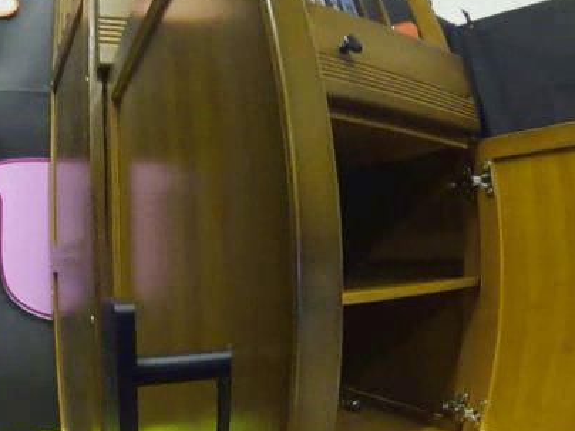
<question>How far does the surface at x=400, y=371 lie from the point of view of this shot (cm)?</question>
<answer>76.2 cm</answer>
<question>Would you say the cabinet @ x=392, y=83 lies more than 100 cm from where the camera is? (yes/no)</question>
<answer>no</answer>
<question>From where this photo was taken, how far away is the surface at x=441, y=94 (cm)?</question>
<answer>60.1 cm</answer>
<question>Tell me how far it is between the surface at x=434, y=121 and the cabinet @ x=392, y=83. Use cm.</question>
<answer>8.9 cm</answer>
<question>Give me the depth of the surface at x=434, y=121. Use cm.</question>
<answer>58.2 cm</answer>
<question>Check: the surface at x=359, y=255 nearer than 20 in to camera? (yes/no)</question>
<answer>no</answer>
